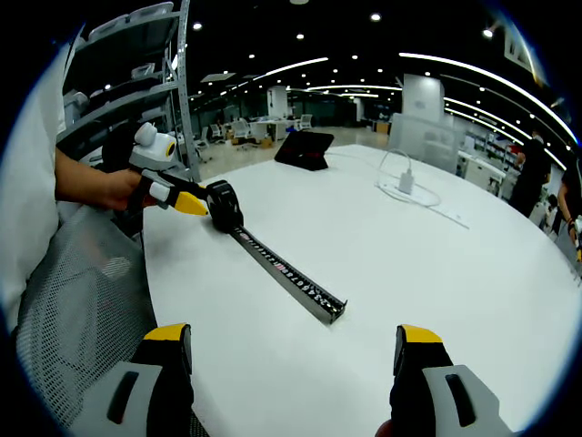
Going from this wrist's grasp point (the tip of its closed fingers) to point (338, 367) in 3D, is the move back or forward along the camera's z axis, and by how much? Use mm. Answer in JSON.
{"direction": "forward", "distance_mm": 24}

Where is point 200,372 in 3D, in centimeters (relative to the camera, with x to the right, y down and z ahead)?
(-9.5, 14.3, 13.9)

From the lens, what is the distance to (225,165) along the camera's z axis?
311.4 cm

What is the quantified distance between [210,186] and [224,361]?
286mm

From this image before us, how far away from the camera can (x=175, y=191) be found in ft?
0.745

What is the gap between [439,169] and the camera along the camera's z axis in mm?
711

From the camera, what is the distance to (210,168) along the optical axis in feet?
9.977

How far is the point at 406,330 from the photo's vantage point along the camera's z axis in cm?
9.1

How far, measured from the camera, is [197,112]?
4.345 metres

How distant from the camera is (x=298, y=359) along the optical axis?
0.524 ft

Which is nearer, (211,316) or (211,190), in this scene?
(211,316)

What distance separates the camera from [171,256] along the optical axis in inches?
11.42

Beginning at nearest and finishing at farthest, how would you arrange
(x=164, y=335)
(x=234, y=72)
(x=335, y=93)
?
(x=164, y=335) < (x=234, y=72) < (x=335, y=93)

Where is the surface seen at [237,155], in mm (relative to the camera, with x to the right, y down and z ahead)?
(-1164, -1585, 3630)

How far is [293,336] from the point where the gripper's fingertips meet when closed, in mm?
74

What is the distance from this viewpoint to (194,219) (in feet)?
1.266

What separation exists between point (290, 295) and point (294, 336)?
2.19 inches

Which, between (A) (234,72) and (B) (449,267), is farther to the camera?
(A) (234,72)

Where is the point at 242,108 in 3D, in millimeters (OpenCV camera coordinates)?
(-1600, -3802, 4901)

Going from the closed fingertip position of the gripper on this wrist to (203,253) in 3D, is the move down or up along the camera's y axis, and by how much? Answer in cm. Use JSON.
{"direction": "up", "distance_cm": 2.6}

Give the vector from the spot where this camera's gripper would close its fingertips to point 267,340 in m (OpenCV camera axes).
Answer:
(-0.032, 0.051, 0.052)

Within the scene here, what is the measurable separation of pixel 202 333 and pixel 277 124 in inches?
186.76

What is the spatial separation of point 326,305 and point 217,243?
0.703ft

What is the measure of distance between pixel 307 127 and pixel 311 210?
5.151 m

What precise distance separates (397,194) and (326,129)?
5.314 metres

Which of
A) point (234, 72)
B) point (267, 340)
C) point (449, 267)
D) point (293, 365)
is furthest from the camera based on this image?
point (234, 72)

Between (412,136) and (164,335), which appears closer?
(164,335)
